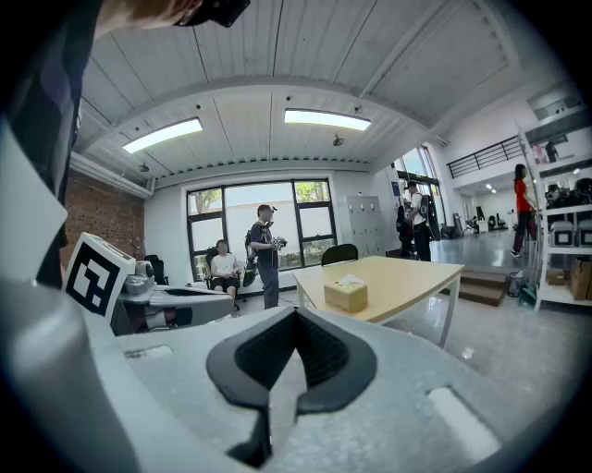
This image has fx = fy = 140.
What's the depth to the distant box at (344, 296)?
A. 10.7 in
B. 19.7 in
B
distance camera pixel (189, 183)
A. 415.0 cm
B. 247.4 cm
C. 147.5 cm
B
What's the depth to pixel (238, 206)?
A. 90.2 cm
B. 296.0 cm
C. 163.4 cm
B
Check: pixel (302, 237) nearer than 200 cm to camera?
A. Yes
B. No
B
